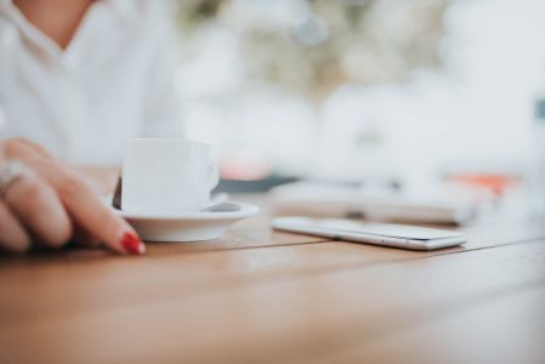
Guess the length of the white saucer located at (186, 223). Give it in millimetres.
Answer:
approximately 104 millimetres
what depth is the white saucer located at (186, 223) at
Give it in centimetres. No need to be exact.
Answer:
approximately 56 centimetres
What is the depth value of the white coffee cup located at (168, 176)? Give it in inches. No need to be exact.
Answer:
approximately 23 inches
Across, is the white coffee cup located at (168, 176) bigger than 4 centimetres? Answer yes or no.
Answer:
yes
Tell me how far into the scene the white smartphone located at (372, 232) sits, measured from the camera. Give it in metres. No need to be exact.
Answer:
approximately 0.61 metres
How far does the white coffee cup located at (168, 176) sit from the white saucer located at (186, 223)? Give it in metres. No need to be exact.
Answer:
approximately 0.04 metres
